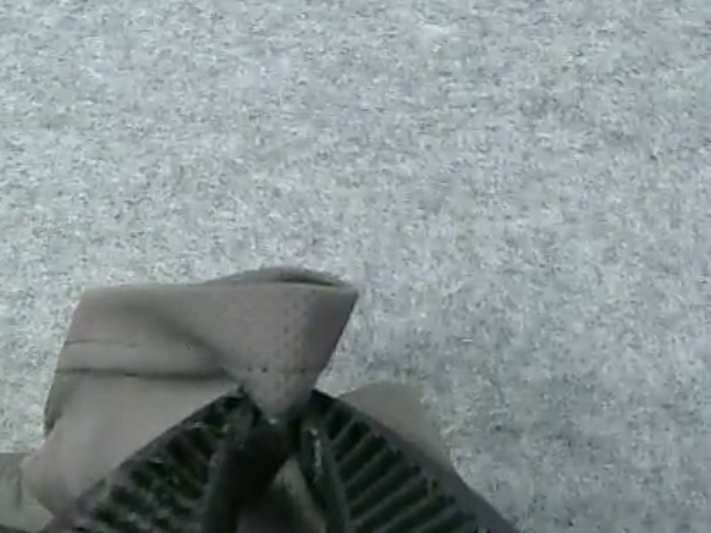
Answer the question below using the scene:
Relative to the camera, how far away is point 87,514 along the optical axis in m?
0.099

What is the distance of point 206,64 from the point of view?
0.337 m

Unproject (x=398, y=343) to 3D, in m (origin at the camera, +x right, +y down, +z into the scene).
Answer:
(0.014, 0.026, 0.268)

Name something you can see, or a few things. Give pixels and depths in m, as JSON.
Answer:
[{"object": "olive shirt", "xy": [226, 335], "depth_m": 0.136}]

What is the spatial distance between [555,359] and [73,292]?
16.8cm

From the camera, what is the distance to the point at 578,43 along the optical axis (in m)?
0.331

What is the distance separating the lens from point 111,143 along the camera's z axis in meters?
0.317

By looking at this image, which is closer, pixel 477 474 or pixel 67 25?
pixel 477 474

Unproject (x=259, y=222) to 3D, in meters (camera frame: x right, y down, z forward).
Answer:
(-0.036, -0.016, 0.295)

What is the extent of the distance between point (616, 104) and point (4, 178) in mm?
240

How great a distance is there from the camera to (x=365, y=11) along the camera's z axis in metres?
0.348

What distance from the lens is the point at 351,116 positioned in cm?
31.9

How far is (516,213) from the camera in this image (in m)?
0.291

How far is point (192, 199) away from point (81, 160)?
50 mm

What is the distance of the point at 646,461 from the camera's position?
24.5 cm

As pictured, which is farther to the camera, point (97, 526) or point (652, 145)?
point (652, 145)

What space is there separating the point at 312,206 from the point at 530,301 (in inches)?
3.41
